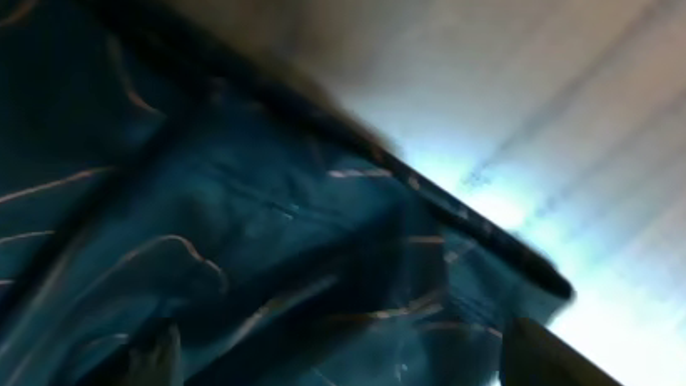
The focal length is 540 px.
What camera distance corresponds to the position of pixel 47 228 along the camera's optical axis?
136mm

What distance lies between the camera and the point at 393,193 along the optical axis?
145 mm

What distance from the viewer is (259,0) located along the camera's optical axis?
122 millimetres

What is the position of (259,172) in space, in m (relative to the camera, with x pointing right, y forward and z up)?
(-0.021, 0.137, 0.005)

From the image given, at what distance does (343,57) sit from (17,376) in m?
0.13

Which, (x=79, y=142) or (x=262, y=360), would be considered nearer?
(x=79, y=142)

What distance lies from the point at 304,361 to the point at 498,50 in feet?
0.34

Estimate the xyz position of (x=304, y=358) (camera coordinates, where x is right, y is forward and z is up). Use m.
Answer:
(-0.011, 0.162, -0.048)

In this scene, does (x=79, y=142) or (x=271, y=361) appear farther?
(x=271, y=361)

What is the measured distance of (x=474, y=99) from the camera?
13.9 cm

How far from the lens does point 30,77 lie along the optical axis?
122mm

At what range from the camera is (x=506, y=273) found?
160 millimetres

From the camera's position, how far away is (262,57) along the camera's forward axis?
0.13 metres

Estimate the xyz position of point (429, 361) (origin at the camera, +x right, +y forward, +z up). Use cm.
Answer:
(2.7, 16.9, -5.1)

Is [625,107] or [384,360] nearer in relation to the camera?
[625,107]

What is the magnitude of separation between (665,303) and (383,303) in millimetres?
93

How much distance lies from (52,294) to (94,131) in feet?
0.16

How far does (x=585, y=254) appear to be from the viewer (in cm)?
16.3

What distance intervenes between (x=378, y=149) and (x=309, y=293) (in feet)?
0.15

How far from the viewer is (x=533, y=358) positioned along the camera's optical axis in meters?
0.08

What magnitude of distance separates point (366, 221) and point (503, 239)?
0.135 feet
